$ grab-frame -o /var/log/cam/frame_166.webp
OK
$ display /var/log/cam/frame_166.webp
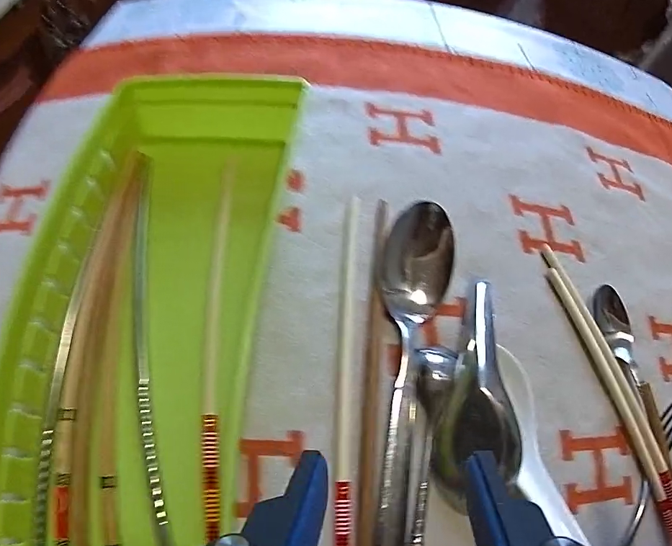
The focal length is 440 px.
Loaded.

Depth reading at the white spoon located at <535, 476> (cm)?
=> It's about 16.9 cm away.
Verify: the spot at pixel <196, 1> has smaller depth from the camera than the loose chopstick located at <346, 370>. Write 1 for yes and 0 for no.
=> 0
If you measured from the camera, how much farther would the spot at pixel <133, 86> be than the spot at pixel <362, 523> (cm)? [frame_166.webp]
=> It's 6.6 cm deeper.
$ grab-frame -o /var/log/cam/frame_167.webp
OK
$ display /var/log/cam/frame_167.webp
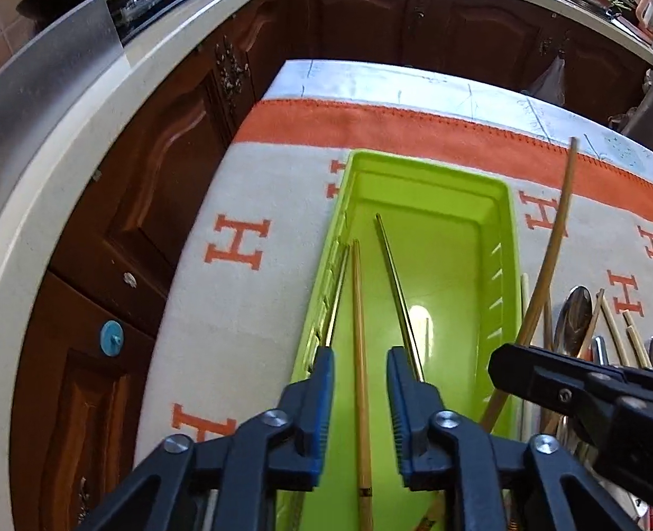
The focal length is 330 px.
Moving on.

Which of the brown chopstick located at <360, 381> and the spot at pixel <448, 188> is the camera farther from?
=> Farther: the spot at pixel <448, 188>
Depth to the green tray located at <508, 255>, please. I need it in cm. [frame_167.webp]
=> The camera is 18.5 cm from the green tray located at <508, 255>.
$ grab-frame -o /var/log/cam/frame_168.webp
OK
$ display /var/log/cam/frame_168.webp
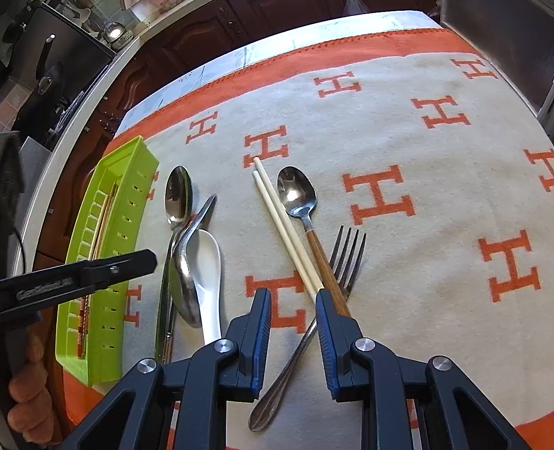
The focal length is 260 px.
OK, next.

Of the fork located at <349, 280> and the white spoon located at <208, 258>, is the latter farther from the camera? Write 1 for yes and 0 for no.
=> 1
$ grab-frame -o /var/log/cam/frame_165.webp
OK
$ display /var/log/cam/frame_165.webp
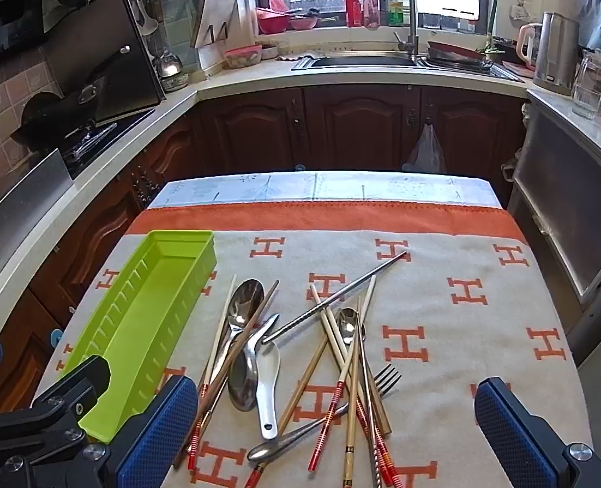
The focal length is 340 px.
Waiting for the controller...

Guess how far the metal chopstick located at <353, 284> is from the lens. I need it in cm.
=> Roughly 39.2 cm.
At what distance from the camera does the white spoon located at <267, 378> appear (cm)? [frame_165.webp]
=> Around 31.0 cm.
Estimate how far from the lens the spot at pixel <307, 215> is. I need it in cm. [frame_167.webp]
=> Around 25.1 cm.
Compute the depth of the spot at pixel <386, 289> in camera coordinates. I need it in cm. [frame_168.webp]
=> It's 14.9 cm away.
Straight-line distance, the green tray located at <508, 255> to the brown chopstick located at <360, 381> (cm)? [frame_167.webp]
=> Somewhere around 12.3 cm.
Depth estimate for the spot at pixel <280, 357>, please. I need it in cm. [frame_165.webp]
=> That's 33.8 cm.
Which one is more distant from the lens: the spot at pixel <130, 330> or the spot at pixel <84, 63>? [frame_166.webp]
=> The spot at pixel <84, 63> is further away.
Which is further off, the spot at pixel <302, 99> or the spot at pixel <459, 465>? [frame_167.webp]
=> Looks like the spot at pixel <302, 99>.
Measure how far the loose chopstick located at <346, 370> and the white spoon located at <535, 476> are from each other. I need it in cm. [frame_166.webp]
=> Just about 10.1 cm.
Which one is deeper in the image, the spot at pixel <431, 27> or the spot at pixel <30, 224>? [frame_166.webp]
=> The spot at pixel <431, 27>.
